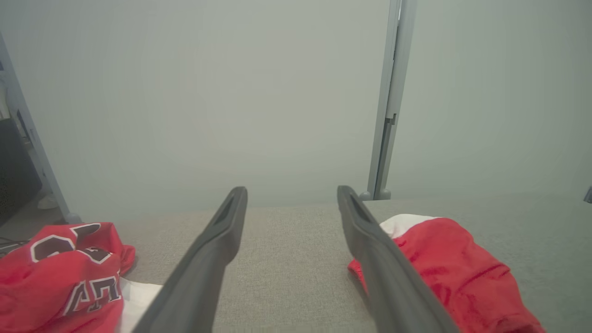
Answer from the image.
I need to know: is point (300, 122) nearer the camera than point (490, 306) is? Answer yes or no.

No.

Could you figure out which of point (107, 19) and point (391, 260) is farther away?

point (107, 19)

Tell me the distance from the camera to point (176, 246). I need it in inches. Round it. Just the number.

14

Depth to point (274, 216), please. I need it in inches. Round it. Just the number.

17

What's the range from the camera to point (392, 262)? I need it in inches. Round it. Just the number.

3

Please give distance of point (490, 306) from point (392, 262). I need it in inches. Round it. Just the number.

9

